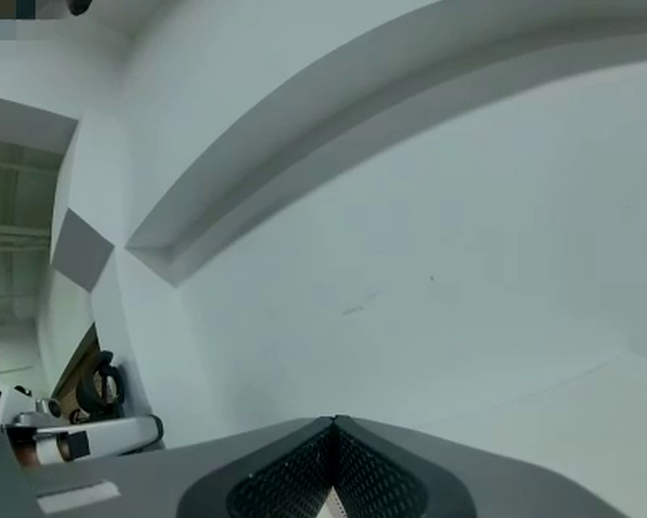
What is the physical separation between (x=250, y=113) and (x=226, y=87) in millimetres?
131

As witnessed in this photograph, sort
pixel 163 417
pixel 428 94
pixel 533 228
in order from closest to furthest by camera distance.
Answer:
pixel 533 228 < pixel 428 94 < pixel 163 417

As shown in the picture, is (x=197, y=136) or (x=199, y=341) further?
(x=199, y=341)

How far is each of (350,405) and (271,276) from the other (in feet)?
1.226

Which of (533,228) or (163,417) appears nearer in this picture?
(533,228)

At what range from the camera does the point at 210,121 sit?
0.532 metres

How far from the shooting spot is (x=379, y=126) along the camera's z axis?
531 mm

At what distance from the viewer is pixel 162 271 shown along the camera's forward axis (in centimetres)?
80.9

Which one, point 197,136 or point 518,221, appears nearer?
point 518,221

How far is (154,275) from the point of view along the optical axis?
2.546 ft

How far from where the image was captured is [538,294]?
1.163ft

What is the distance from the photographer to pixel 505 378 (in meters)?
0.357

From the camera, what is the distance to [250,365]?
0.629 m

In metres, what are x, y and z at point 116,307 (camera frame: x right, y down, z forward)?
(-0.683, 0.133, 0.663)

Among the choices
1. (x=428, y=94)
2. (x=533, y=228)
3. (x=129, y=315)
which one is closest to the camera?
(x=533, y=228)

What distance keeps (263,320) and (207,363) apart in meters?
0.304

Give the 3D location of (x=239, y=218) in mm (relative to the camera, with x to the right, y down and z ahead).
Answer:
(-241, -119, 692)

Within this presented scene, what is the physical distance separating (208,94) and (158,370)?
0.786 metres

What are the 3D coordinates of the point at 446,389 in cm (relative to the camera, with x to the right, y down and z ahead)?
(24.6, 25.7, 40.5)

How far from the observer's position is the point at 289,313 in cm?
58.7

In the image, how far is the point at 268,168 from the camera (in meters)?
0.661

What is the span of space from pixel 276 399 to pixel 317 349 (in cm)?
20.2

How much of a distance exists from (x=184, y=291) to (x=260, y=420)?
1.656ft
